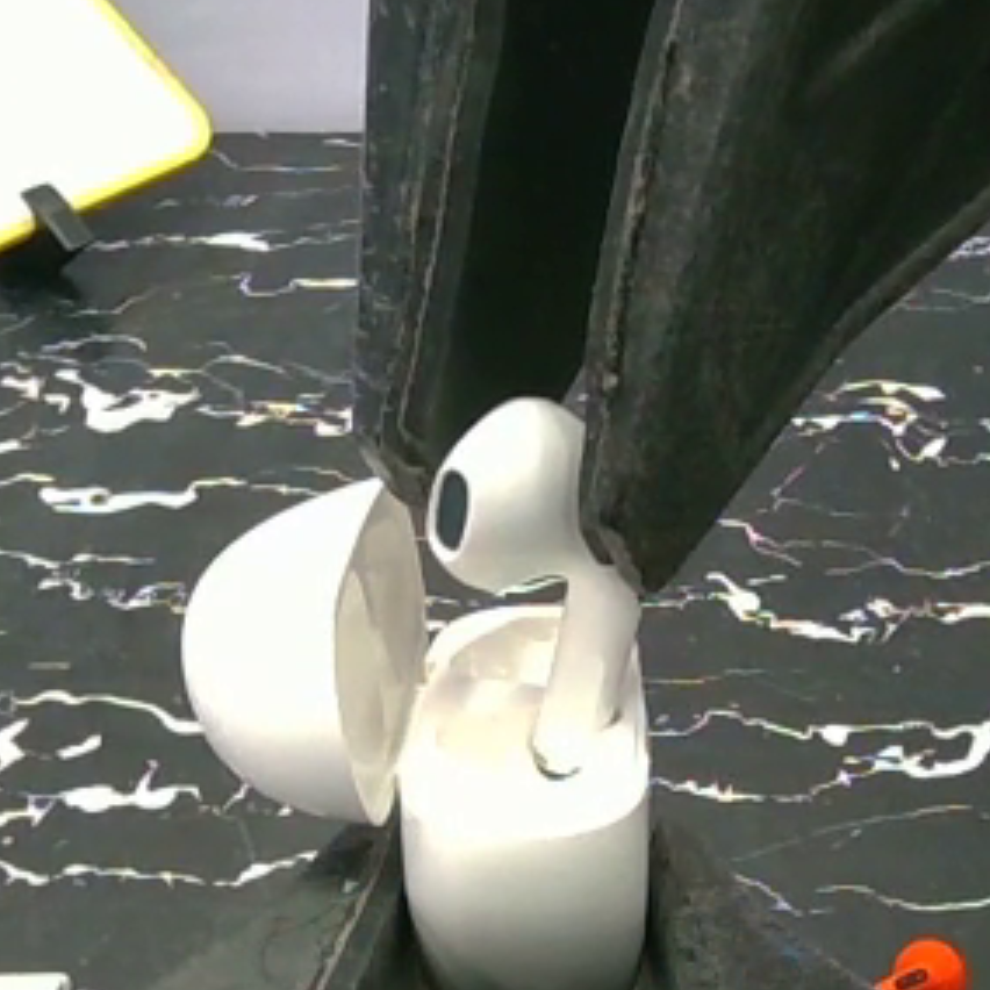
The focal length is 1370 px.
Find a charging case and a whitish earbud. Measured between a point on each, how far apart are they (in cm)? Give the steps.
Charging case: at (322, 695), depth ≈ 10.5 cm
Whitish earbud: at (500, 507), depth ≈ 10.2 cm
Difference in the image plane ≈ 2.0 cm
Depth difference = 10.5 - 10.2 = 0.3 cm
Distance = sqrt(difference in the image plane^2 + depth difference^2) = sqrt(2.0^2 + 0.3^2) = 2.0 cm
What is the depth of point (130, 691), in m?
0.381
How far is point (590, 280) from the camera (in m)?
0.119
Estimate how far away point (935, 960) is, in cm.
29.4
